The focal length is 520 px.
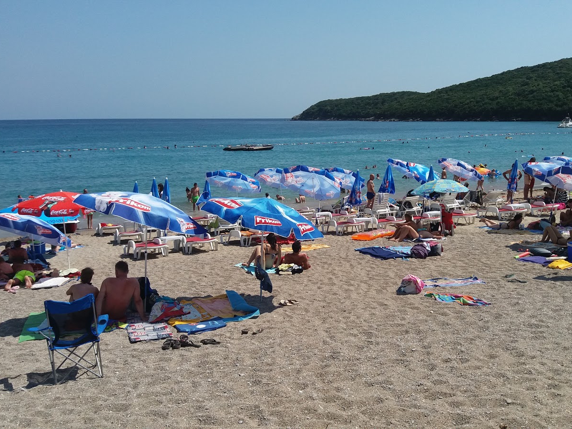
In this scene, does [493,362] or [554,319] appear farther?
[554,319]

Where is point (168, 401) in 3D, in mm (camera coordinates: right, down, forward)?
(-1016, 1617, 4539)

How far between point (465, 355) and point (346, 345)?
1.27 meters

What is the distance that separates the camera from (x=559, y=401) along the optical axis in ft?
13.7

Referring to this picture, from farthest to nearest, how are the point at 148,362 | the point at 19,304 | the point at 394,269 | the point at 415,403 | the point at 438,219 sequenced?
1. the point at 438,219
2. the point at 394,269
3. the point at 19,304
4. the point at 148,362
5. the point at 415,403

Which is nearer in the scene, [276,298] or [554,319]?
[554,319]

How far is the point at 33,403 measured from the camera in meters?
4.62

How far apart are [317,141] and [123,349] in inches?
2615

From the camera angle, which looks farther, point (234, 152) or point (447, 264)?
point (234, 152)

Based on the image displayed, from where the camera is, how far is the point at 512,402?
422cm

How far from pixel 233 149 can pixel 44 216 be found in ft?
150

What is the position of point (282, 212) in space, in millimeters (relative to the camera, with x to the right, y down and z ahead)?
(-46, -30, 7126)

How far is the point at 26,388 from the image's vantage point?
4.94 m

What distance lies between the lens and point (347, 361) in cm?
526

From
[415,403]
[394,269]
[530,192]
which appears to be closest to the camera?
[415,403]

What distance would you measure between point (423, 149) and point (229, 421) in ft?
170

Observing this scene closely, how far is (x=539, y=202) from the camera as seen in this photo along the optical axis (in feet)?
51.9

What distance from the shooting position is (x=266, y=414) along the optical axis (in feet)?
14.0

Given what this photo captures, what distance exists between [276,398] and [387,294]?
3578 mm

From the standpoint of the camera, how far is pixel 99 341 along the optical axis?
5.98 m

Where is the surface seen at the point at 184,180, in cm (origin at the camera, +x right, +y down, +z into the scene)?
(-624, -210, 3226)

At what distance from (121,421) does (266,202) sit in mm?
3681

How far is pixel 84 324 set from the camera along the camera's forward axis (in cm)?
535
